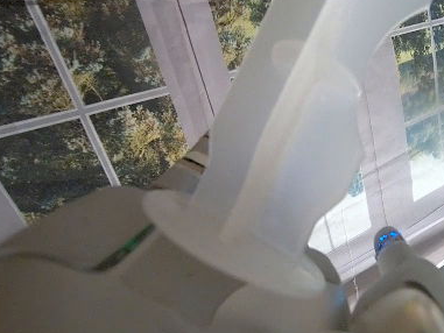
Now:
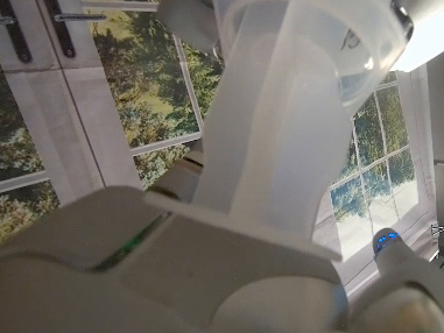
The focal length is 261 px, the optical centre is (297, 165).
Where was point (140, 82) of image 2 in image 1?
[235, 6]
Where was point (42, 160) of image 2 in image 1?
[163, 76]
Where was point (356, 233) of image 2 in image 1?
[428, 174]
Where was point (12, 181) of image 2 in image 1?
[144, 93]
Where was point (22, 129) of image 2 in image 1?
[149, 48]
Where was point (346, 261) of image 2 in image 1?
[417, 201]
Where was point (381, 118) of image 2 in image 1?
out of view
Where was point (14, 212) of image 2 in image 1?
[147, 120]
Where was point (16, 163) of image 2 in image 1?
[146, 78]
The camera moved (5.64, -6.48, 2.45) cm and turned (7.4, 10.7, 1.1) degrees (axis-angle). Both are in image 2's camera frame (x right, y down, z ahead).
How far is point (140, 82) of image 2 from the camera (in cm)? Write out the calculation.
Match in image 1: (235, 6)
Lens distortion: small, but non-square pixels can throw off triangulation
Depth by eye: about 40.5 cm
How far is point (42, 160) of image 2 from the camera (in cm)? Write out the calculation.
Match in image 1: (163, 76)
Lens distortion: small, but non-square pixels can throw off triangulation
Depth by eye: about 34.2 cm
